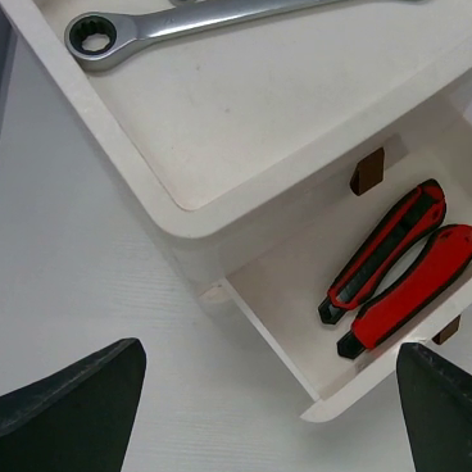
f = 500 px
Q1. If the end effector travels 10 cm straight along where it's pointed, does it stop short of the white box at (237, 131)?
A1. Yes

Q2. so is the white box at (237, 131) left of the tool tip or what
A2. Yes

